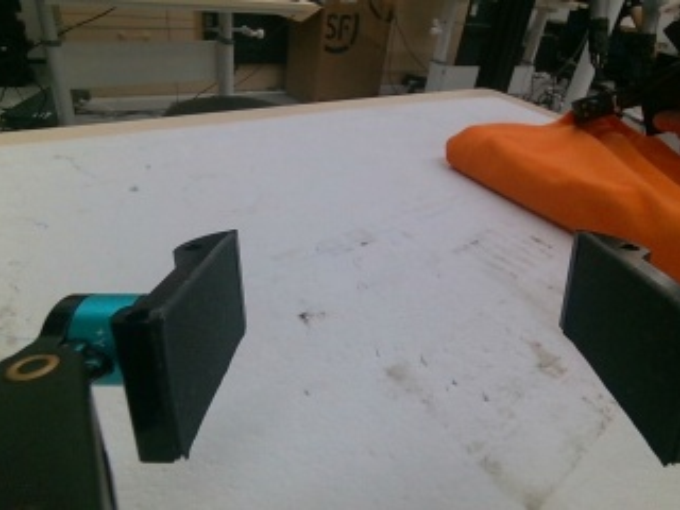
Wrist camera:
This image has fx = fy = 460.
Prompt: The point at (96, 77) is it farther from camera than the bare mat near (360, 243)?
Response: Yes

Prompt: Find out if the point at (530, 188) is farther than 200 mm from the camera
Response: Yes

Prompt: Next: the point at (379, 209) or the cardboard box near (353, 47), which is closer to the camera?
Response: The point at (379, 209)

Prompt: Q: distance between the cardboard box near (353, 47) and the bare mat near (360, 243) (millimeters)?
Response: 2600 mm

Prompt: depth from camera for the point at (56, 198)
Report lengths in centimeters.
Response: 27.9 cm

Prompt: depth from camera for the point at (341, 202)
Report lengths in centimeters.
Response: 32.0 cm

